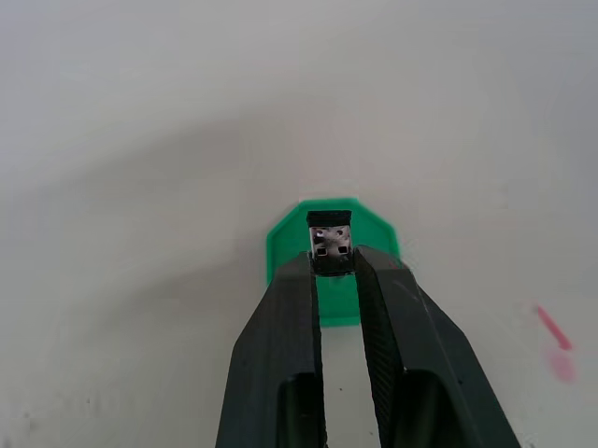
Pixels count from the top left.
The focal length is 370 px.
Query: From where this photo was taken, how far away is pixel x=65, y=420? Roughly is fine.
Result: 5 inches.
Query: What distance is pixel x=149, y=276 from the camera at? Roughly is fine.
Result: 6 inches.
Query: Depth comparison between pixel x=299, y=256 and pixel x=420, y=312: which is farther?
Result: Pixel x=299, y=256.
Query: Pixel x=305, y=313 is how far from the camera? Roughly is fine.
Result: 3 inches.
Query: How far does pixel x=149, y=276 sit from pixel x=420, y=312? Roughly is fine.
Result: 4 inches.
